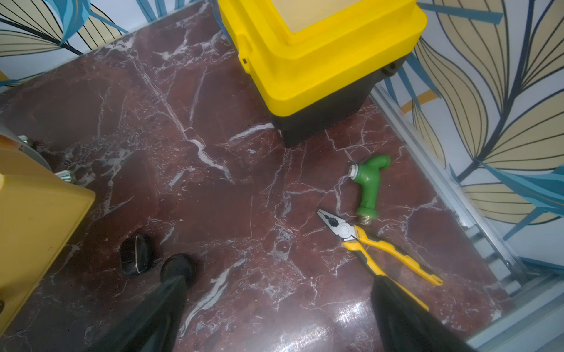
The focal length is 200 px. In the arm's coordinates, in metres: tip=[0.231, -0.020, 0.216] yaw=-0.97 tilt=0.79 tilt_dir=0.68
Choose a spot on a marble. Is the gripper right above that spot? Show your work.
Marble: at (149, 115)
Where the gripper would land: (289, 258)
Error right in the image ≈ -0.260 m
Error up in the image ≈ 0.230 m
Image right, in the arm's axes = (cos(yaw), sin(yaw)) = (cos(-0.97), sin(-0.97)) = (0.565, -0.825)
Image up, in the arm's axes = (-sin(yaw), cos(yaw)) = (0.825, 0.565)
Move = error right × image right + error up × image up = -0.260 × (0.565, -0.825) + 0.230 × (0.825, 0.565) = (0.043, 0.344) m
New position = tip + move = (0.231, -0.020) + (0.043, 0.344) = (0.274, 0.324) m
Length of the move = √(0.043² + 0.344²) = 0.347 m
Lined up (within 0.02 m)? 0.347 ≥ 0.02, so no
